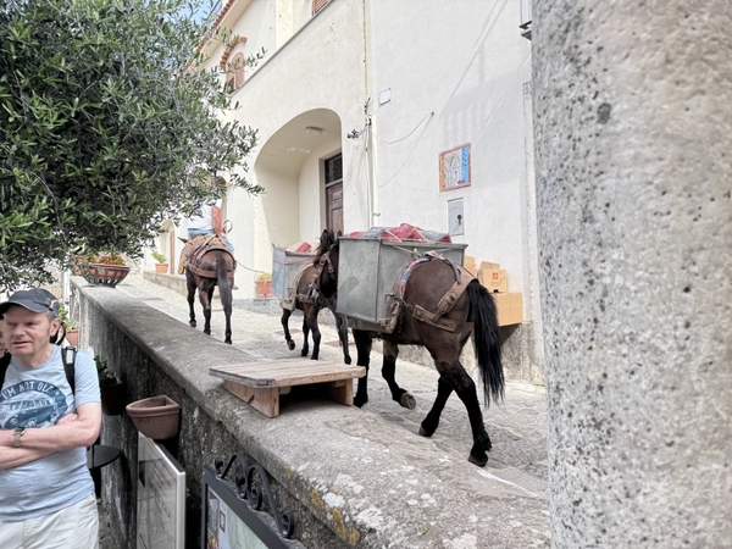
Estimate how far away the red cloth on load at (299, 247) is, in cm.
742.2
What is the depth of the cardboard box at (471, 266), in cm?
659.0
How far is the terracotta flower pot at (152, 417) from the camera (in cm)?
270.7
